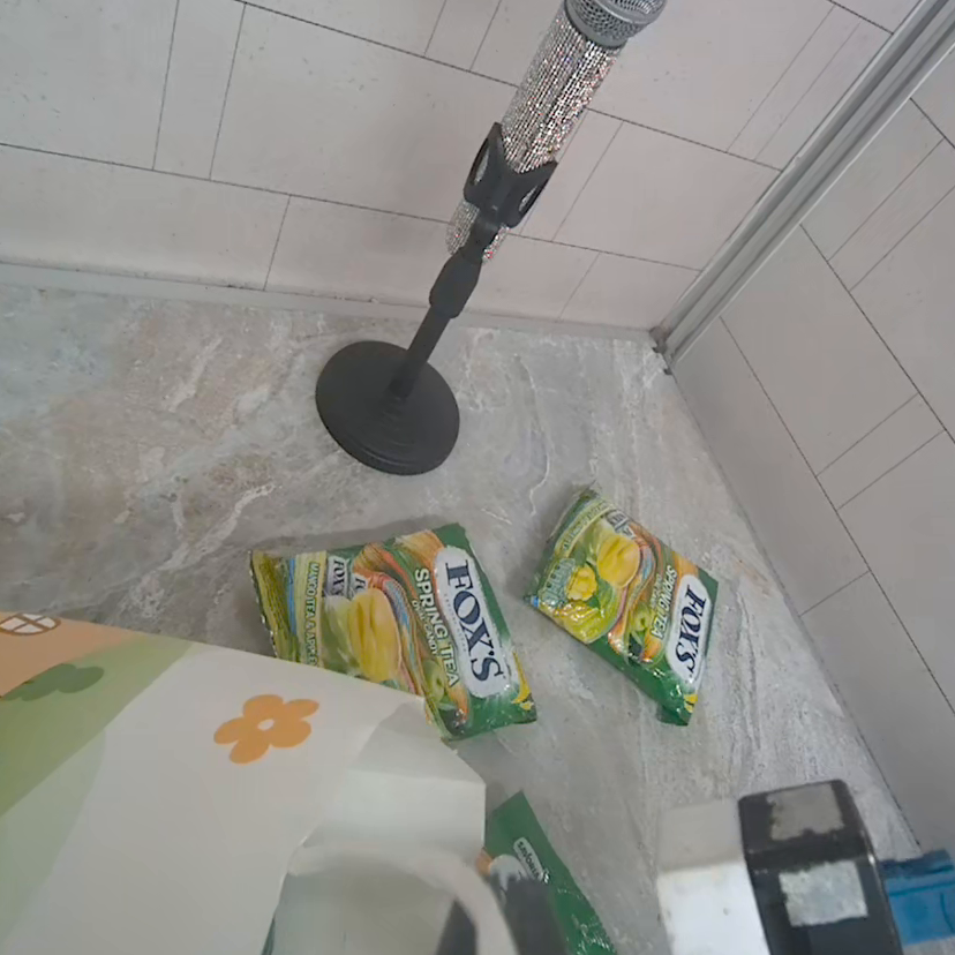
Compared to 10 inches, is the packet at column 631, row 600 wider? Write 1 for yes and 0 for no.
0
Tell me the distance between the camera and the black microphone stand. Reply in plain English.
The estimated depth of the black microphone stand from the camera is 22.7 inches.
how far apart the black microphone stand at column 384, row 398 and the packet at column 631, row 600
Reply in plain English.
The distance separating the black microphone stand at column 384, row 398 and the packet at column 631, row 600 is roughly 9.1 inches.
